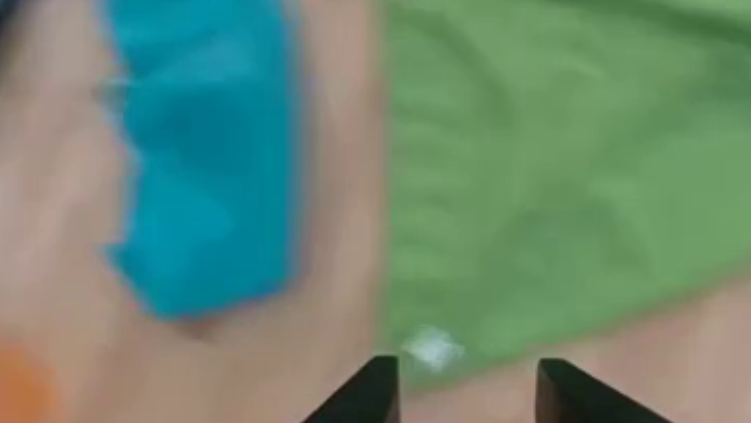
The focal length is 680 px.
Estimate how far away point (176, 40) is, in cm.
46.6
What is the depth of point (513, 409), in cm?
37.8
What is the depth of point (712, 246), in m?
0.371
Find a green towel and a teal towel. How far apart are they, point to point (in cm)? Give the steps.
Green towel: pixel (645, 51), depth ~ 41.0 cm
Teal towel: pixel (203, 99), depth ~ 42.1 cm
Difference in the image plane ~ 27.3 cm
Depth difference = 42.1 - 41.0 = 1.1 cm
Total distance = sqrt(difference in the image plane**2 + depth difference**2) = sqrt(27.3**2 + 1.1**2) = 27.3 cm
